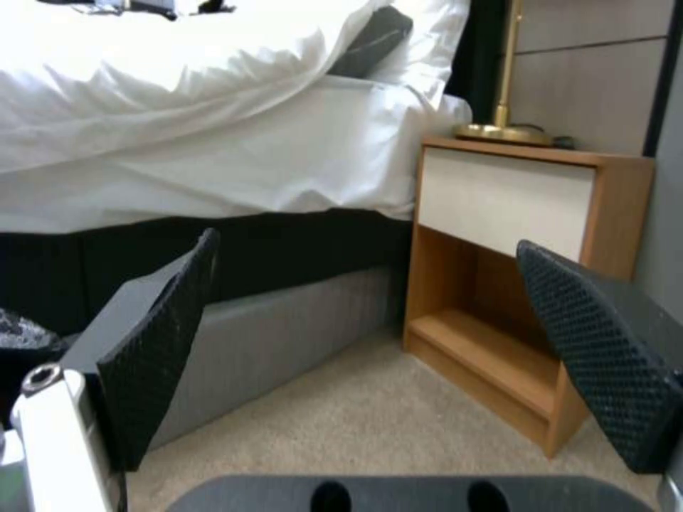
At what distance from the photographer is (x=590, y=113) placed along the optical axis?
810 millimetres

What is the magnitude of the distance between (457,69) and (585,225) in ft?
1.876

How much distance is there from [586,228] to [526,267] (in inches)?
23.41

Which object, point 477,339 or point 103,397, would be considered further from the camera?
point 477,339

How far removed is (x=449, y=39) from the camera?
35.60 inches

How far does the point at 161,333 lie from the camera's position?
0.085 meters

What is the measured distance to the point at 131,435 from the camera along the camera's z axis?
0.249 feet

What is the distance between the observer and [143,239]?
557mm

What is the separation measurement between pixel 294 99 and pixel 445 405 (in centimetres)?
57.5

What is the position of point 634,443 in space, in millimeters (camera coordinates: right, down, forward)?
(64, 31, 75)

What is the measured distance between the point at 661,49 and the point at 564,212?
37.4cm

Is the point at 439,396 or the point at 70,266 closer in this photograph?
the point at 70,266

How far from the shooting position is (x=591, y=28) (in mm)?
792

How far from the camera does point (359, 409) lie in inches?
28.49

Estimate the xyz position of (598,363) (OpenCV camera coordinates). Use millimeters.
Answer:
(62, 20, 84)

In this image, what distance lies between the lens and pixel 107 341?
0.075 meters

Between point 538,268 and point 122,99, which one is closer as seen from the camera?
point 538,268

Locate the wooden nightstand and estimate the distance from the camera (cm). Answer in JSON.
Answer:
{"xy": [498, 288], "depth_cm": 103.1}
